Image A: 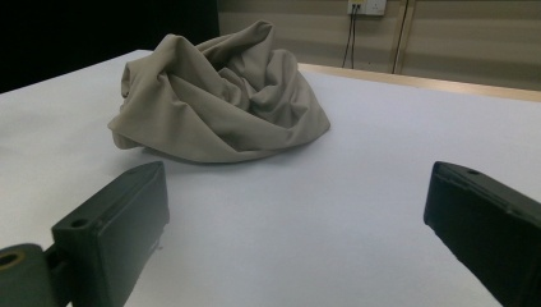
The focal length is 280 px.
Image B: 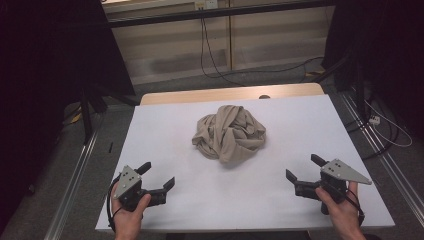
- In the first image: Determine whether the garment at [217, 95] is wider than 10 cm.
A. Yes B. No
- A
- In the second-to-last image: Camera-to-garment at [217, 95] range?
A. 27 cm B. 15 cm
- A
